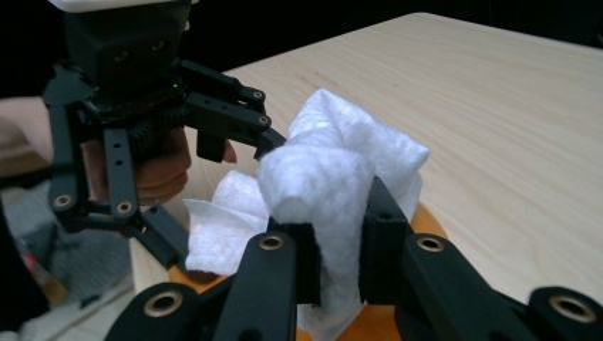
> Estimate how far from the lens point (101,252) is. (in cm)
About 114.9cm.
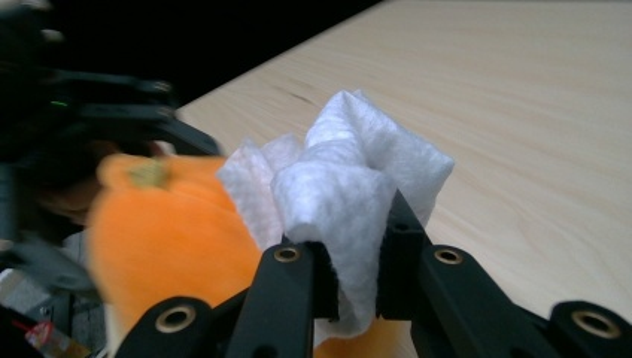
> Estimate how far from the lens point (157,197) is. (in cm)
About 11.6cm.
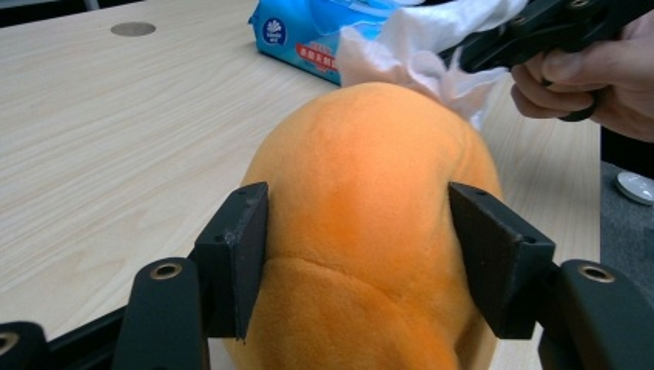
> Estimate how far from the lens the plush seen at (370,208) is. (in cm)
About 8.4cm.
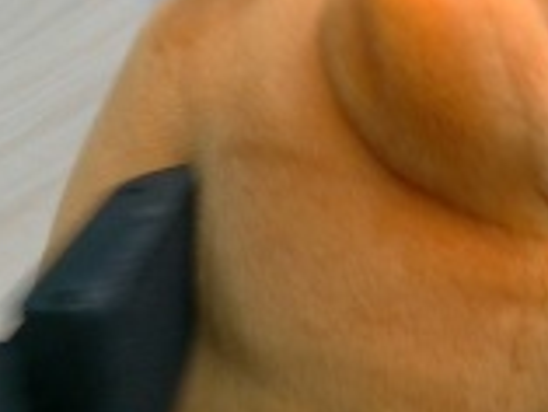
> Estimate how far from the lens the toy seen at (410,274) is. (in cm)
About 7.8cm.
